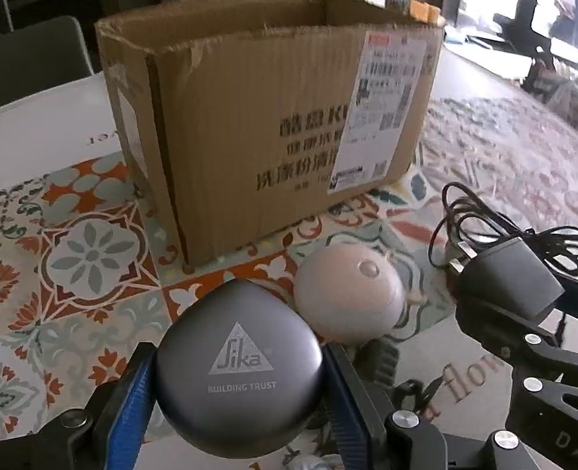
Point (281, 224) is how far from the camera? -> around 27.2 cm
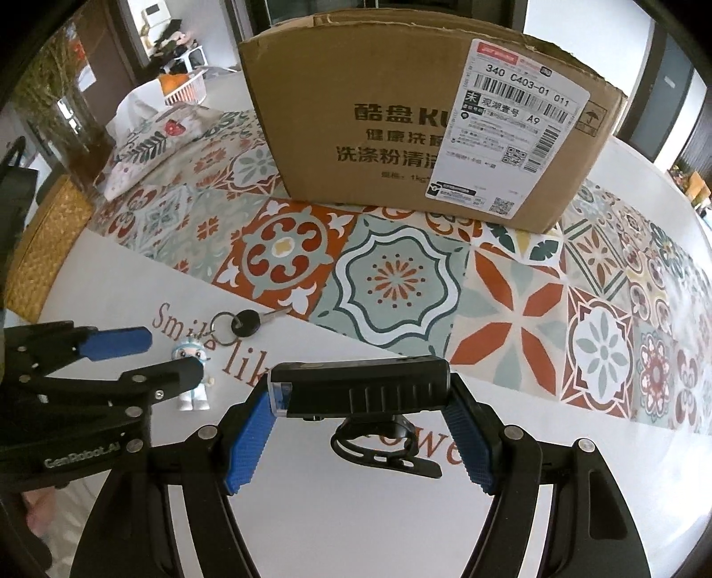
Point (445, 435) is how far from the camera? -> around 14.8 cm
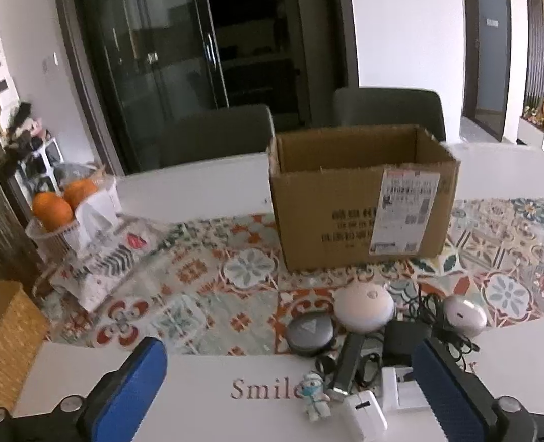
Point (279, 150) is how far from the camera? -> around 47.2 cm
